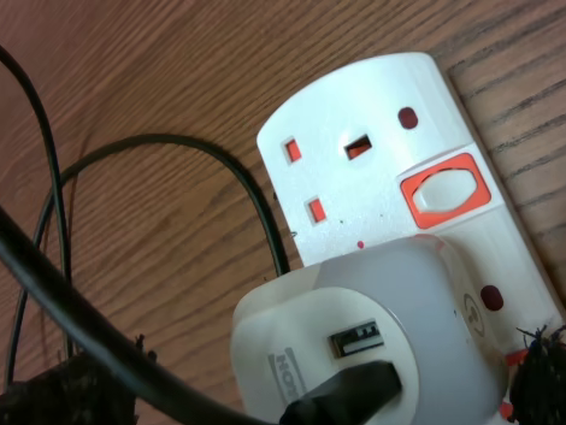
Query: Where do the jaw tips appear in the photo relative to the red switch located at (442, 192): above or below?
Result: In the photo, the jaw tips are below the red switch located at (442, 192).
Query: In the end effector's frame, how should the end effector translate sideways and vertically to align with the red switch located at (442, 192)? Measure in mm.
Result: It's 30 millimetres right and 31 millimetres up.
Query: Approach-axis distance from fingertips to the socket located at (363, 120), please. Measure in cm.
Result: It's 4.9 centimetres.
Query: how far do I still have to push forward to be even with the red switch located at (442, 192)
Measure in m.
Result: 0.031 metres forward.
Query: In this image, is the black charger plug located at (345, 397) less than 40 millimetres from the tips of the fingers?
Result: yes
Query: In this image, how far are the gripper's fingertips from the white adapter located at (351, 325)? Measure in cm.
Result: 1.5 centimetres away.
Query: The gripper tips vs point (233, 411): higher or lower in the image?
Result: The gripper tips are higher in the image.
